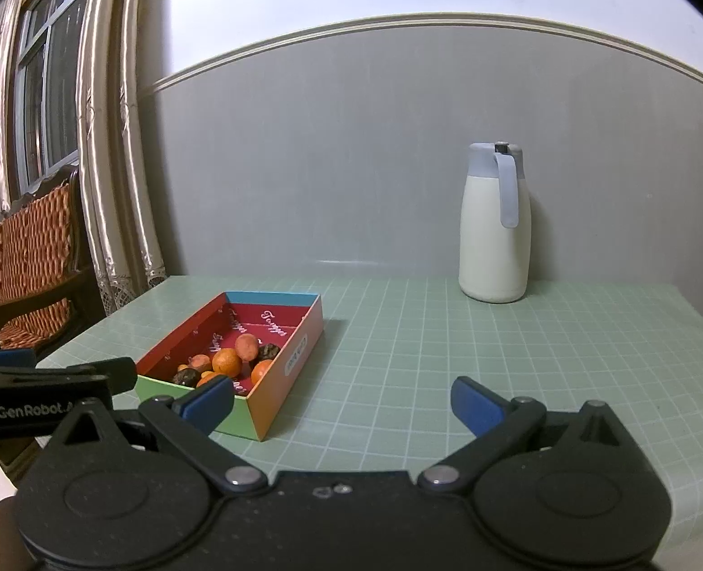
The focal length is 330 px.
How far from the camera would you say the orange at (226, 360) is? In centimeters, please.
37.1

What's the depth to the point at (454, 106)? In centimeters, please.
55.5

Give the 3D distance separating the orange at (226, 360) and the point at (506, 85). In centimeters, please.
66.2

Depth estimate for the point at (570, 113), please. In centimeters, please.
48.9

Which sits in front relative to the camera, the point at (543, 266) or the point at (480, 188)?
point at (480, 188)

Please tell me the depth of the point at (506, 85) as seen from the camera. In centimeters, please.
51.1

is the point at (193, 145) closer than 50 centimeters to the camera
Reply YES or NO.
NO.

Give me the direct distance from the point at (454, 106) to the point at (543, 266). In centimeters, please.
36.1

